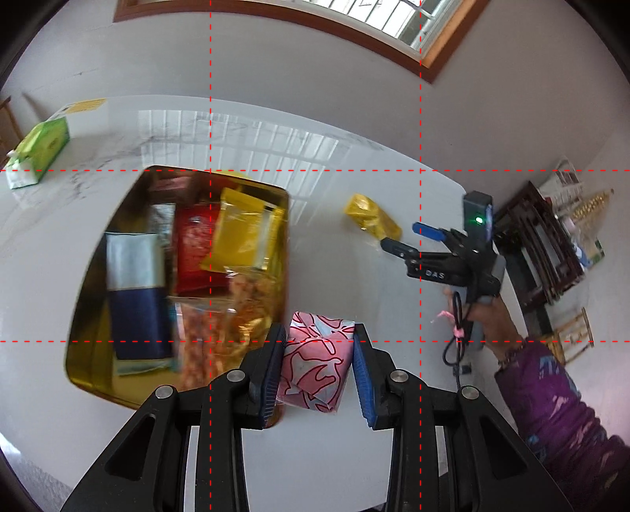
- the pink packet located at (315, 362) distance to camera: 10 centimeters
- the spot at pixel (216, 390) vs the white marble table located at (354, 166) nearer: The spot at pixel (216, 390)
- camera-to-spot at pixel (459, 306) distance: 26 centimeters
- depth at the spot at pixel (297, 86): 85 centimeters
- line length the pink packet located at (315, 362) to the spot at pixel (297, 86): 113 centimeters
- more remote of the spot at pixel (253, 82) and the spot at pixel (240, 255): The spot at pixel (253, 82)
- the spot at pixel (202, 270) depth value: 21 centimeters
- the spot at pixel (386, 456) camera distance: 19 centimeters
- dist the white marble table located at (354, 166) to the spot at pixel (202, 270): 36 centimeters
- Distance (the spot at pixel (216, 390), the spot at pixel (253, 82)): 114 centimeters
